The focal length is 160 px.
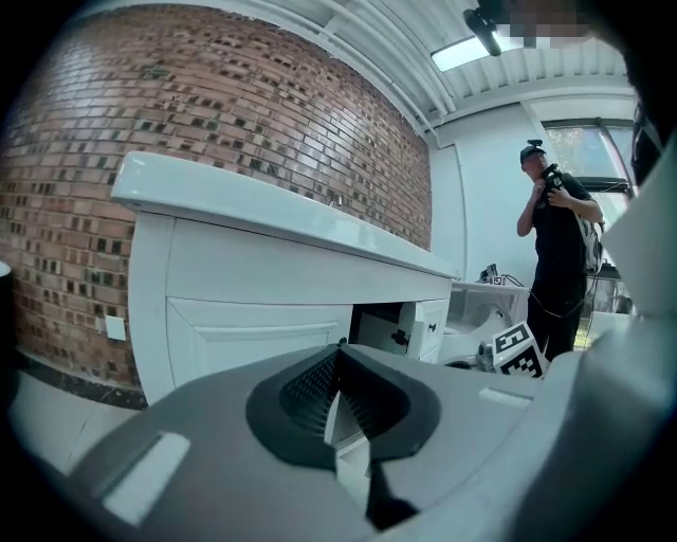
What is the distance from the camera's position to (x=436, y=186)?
5.282ft

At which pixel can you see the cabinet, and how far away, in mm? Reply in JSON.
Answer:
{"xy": [243, 327], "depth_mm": 184}

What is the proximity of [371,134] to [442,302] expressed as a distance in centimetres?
123.7

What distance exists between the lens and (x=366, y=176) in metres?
0.973

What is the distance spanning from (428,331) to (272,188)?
0.658 meters

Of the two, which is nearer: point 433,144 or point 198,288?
point 198,288

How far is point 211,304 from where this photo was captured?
0.522 feet

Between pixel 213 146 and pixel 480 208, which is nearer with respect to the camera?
pixel 213 146

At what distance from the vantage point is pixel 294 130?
64.8cm

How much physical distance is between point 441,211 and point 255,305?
1.994 m

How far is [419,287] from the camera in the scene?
46.0 cm

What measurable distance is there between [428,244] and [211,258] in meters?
1.884

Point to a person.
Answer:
[556,255]

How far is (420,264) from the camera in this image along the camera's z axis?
37.5 cm

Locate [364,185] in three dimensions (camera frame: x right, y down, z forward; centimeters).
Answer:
(16.9, -53.8, 96.5)

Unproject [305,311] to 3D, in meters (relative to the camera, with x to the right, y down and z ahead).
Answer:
(-0.051, 0.067, 0.238)

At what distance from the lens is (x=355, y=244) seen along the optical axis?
0.237 metres

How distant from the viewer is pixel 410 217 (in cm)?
135.1
